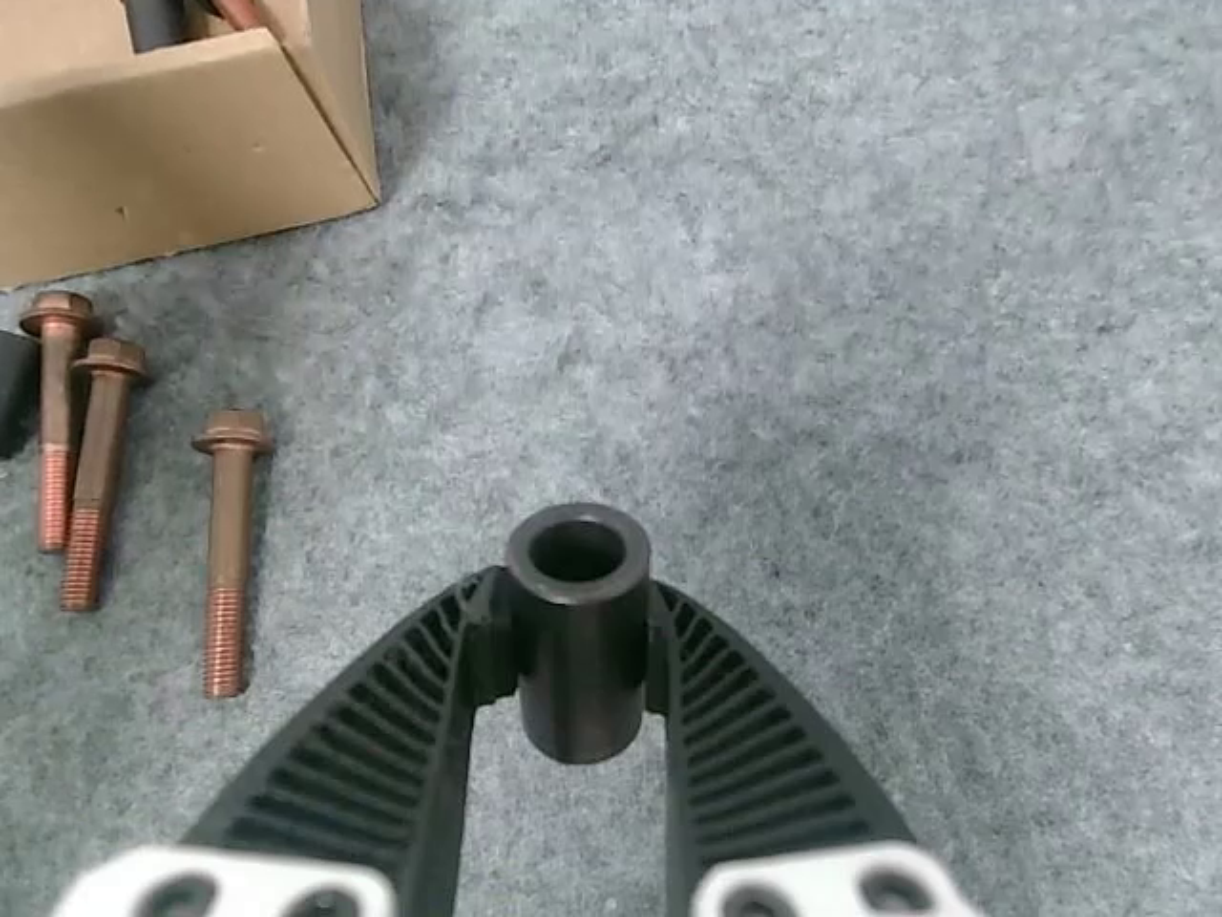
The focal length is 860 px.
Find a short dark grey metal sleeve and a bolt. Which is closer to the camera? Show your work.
Short dark grey metal sleeve: at (579, 554), depth ≈ 12.5 cm
Bolt: at (117, 362), depth ≈ 23.8 cm
Depths: 12.5 < 23.8
Answer: short dark grey metal sleeve
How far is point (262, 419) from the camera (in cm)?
23.5
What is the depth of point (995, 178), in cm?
25.3
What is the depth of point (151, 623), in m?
0.23
